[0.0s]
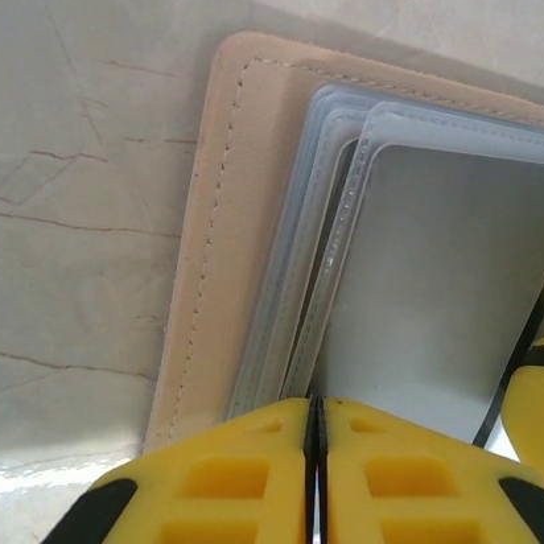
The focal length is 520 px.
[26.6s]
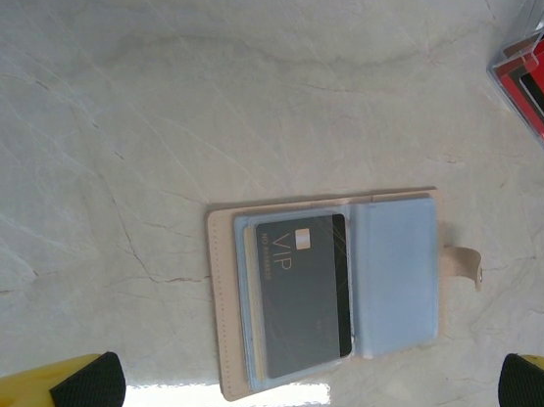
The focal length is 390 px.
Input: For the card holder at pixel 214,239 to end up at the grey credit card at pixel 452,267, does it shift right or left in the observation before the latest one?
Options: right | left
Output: right
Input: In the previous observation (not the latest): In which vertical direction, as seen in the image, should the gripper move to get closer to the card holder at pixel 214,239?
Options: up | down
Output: up
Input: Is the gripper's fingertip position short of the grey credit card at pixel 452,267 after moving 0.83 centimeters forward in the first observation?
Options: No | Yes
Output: Yes
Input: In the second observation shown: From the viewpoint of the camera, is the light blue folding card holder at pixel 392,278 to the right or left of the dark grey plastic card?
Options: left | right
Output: right
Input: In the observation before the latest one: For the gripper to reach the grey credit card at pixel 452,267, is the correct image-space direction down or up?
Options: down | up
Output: up
